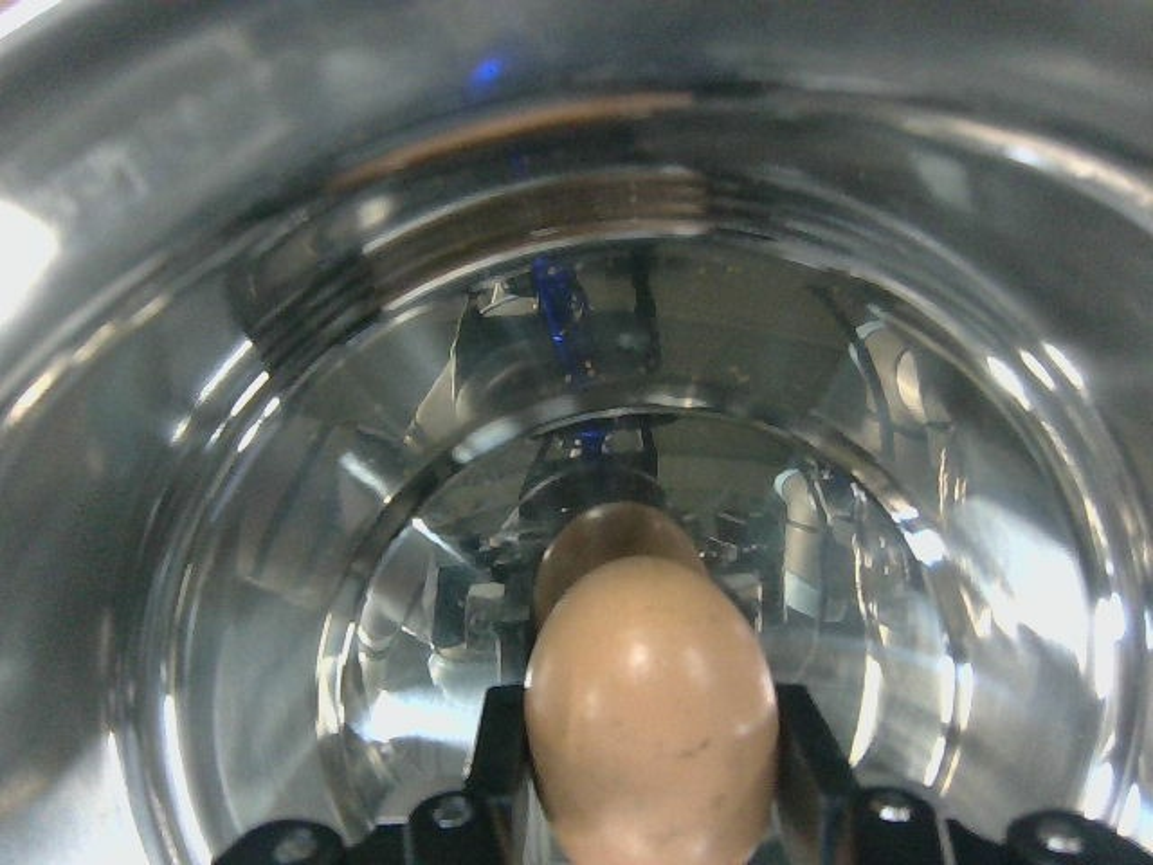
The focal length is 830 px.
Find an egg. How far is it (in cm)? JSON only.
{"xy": [647, 692], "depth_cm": 12.7}
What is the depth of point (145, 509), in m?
0.148
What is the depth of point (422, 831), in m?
0.108
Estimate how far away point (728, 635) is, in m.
0.135
